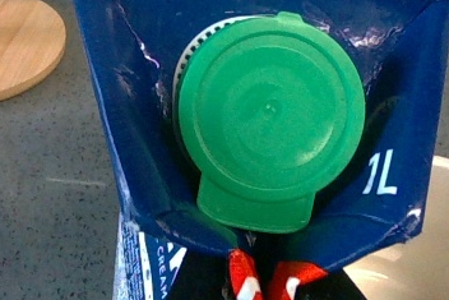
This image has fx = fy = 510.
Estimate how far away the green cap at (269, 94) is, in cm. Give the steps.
Real size ≈ 3.3 cm
Endpoints: (259, 17), (288, 231)
Size in pixels = sqrt((288 - 259)^2 + (231 - 17)^2) = 216 px
Distance from the camera = focal length * real size / size in pixels = 510 * 3.3 / 216 = 7.8 cm
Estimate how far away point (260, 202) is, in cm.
7.7
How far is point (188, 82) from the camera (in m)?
0.08
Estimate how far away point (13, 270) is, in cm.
24.7
